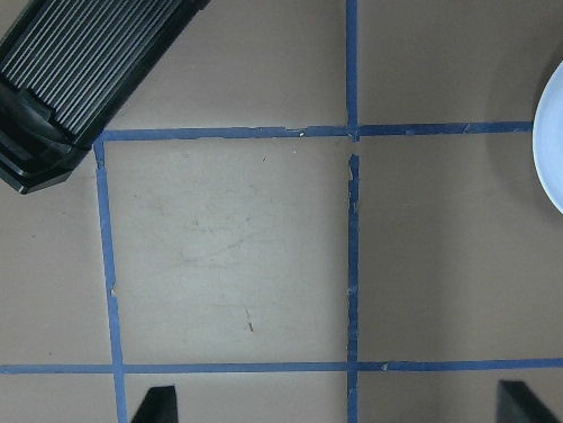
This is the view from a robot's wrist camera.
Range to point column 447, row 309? 52 cm.
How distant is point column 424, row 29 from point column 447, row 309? 27 cm.
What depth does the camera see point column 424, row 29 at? 46 cm.
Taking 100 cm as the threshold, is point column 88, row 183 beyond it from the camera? No.
